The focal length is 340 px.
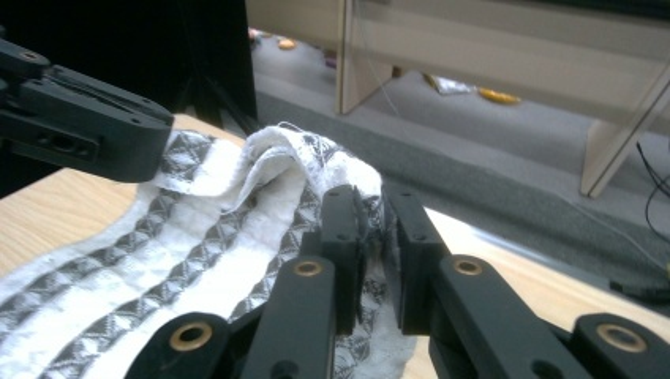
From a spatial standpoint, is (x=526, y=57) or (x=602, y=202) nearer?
(x=526, y=57)

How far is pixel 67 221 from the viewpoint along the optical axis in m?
0.409

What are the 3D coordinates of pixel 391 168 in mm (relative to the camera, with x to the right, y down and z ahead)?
(247, -92, 1503)

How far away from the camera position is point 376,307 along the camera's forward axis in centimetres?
9.3

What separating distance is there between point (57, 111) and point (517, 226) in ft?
4.609

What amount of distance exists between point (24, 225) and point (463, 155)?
153.2 centimetres

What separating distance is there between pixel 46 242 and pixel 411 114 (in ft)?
5.531

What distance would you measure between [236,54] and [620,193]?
1667 mm

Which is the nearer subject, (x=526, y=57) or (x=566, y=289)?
(x=566, y=289)

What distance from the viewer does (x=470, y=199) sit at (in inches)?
53.98

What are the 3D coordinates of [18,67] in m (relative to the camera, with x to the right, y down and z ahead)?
(-0.106, -0.041, 0.114)

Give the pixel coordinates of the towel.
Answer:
[196, 253]

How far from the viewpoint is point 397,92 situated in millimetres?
2006

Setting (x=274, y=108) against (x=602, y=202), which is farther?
(x=274, y=108)

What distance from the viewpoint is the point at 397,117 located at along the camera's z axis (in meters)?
1.800

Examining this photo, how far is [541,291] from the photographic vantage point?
0.354 m

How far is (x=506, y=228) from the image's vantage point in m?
1.268

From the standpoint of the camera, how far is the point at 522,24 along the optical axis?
1176 millimetres
